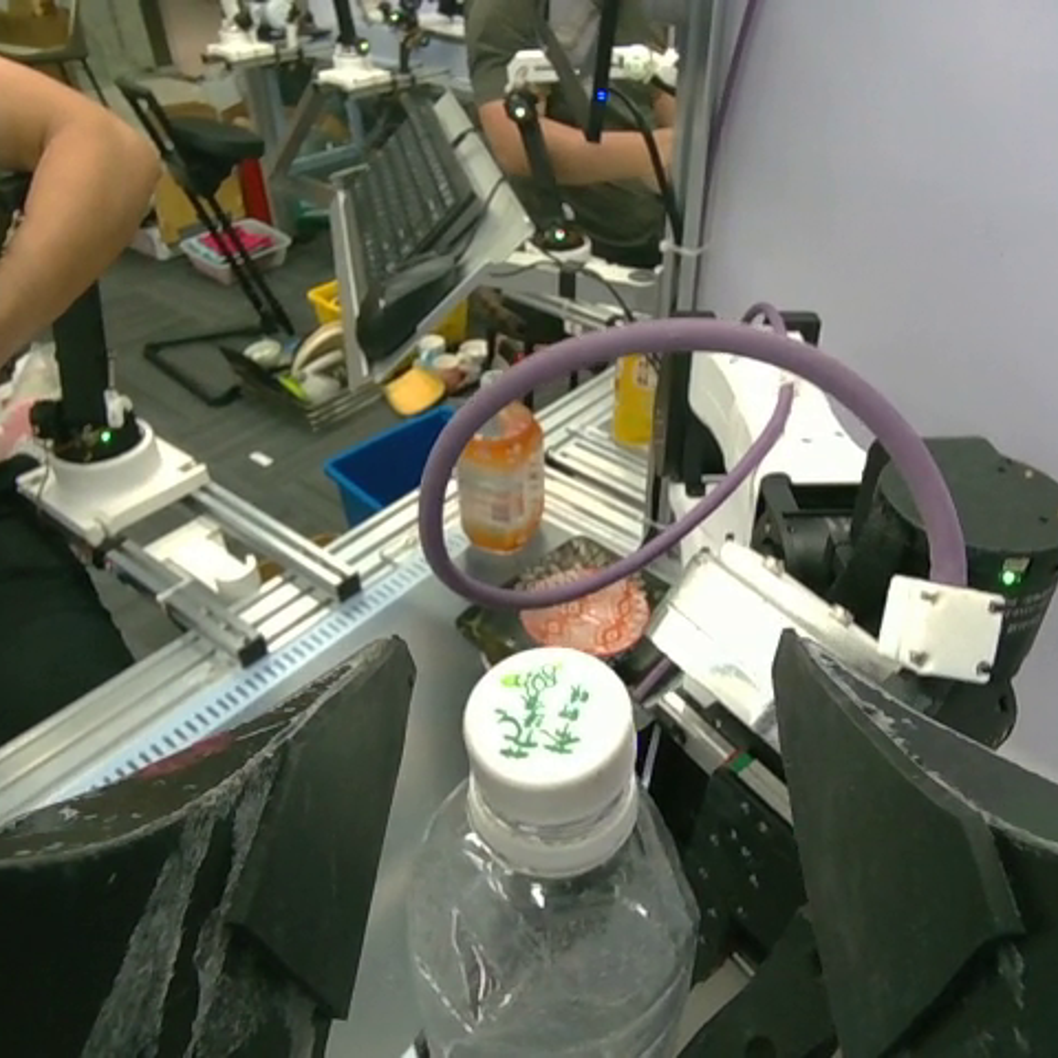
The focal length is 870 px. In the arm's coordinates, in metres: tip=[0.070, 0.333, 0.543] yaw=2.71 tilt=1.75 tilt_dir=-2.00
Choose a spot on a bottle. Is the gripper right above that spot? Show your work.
Bottle: at (554, 913)
Going straight down, the gripper lands at: (592, 670)
Error right in the picture ~ -0.005 m
Error up in the picture ~ -0.025 m
Picture right, in the arm's axes = (cos(yaw), sin(yaw)) = (cos(2.71), sin(2.71)) = (-0.908, 0.418)
Picture up, in the arm's axes = (-sin(yaw), cos(yaw)) = (-0.418, -0.908)
Move = error right * picture right + error up * picture up = -0.005 * (-0.908, 0.418) + (-0.025) * (-0.418, -0.908) = (0.015, 0.021) m
Goal = tip + move = (0.070, 0.333) + (0.015, 0.021) = (0.085, 0.354) m
Distance to move = sqrt(0.015**2 + 0.021**2) = 0.026 m
Lined up (within 0.02 m)? 0.026 >= 0.02, so no
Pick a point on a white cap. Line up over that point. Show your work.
White cap: at (549, 717)
Going straight down, the gripper lands at: (592, 670)
Error right in the picture ~ -0.007 m
Error up in the picture ~ -0.009 m
Picture right, in the arm's axes = (cos(yaw), sin(yaw)) = (cos(2.71), sin(2.71)) = (-0.908, 0.418)
Picture up, in the arm's axes = (-sin(yaw), cos(yaw)) = (-0.418, -0.908)
Move = error right * picture right + error up * picture up = -0.007 * (-0.908, 0.418) + (-0.009) * (-0.418, -0.908) = (0.010, 0.005) m
Goal = tip + move = (0.070, 0.333) + (0.010, 0.005) = (0.080, 0.338) m
Distance to move = sqrt(0.010**2 + 0.005**2) = 0.011 m
Already lined up (within 0.02 m)? 0.011 < 0.02, so yes
